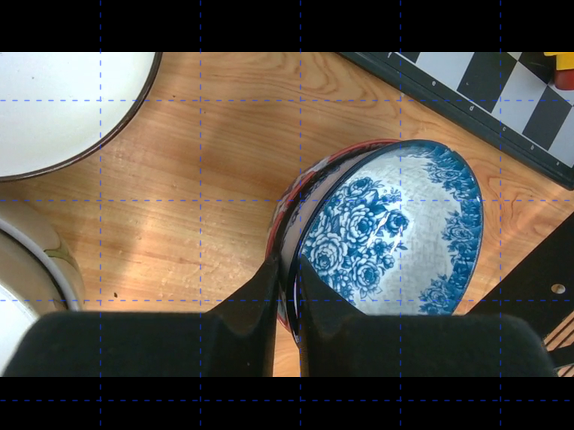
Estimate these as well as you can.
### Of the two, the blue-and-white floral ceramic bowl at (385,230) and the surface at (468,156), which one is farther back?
the surface at (468,156)

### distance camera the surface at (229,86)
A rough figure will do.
7 inches

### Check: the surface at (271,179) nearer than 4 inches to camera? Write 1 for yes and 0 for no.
0

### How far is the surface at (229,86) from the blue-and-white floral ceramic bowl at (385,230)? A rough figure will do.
5 inches

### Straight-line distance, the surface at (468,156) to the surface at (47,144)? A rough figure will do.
10 inches

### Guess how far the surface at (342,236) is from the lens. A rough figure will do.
7 inches

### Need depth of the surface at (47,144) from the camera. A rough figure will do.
5 inches

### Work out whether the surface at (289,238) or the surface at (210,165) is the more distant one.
the surface at (210,165)

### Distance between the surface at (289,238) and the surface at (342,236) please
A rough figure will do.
2 inches

